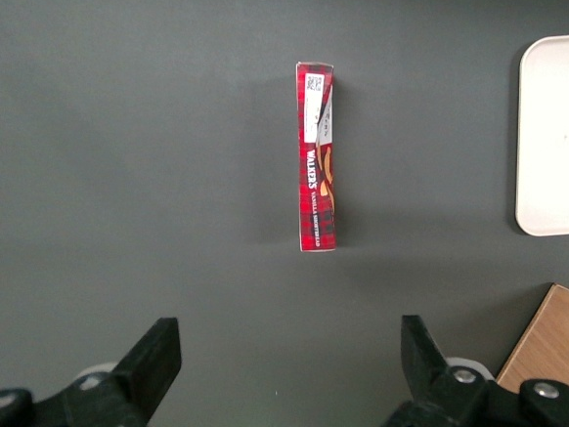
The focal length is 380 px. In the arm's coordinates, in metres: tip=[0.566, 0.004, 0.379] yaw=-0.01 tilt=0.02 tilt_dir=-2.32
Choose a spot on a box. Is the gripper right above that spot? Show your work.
Box: pixel (314, 75)
Spot straight below the gripper: (306, 201)
Error right in the image ≈ 0.011 m
Error up in the image ≈ 0.134 m
Image right, in the arm's axes = (cos(yaw), sin(yaw)) = (cos(-0.01), sin(-0.01)) = (1.000, -0.010)
Image up, in the arm's axes = (-sin(yaw), cos(yaw)) = (0.010, 1.000)
Move = error right × image right + error up × image up = 0.011 × (1.000, -0.010) + 0.134 × (0.010, 1.000) = (0.012, 0.134) m
Goal = tip + move = (0.566, 0.004) + (0.012, 0.134) = (0.578, 0.138) m
Length of the move = √(0.012² + 0.134²) = 0.135 m
Lined up (within 0.02 m)? 0.135 ≥ 0.02, so no
